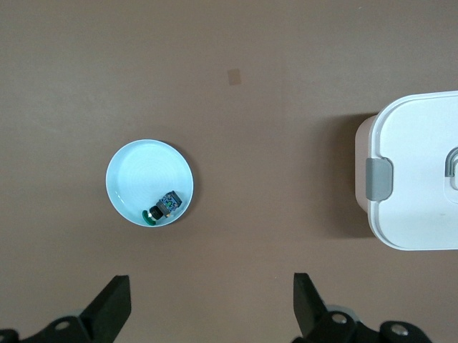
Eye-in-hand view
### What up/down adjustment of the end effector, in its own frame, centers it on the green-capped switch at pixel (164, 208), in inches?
1.6 inches down.

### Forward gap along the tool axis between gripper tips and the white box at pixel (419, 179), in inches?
Approximately 9.7 inches.

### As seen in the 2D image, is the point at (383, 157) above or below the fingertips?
Above.

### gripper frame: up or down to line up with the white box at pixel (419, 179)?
Up.

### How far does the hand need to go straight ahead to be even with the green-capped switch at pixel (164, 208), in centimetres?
Approximately 39.9 centimetres.

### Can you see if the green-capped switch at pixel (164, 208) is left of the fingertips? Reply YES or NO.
YES.

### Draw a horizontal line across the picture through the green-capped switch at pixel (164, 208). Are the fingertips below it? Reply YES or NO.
YES.

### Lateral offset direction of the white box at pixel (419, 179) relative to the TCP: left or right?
Right.

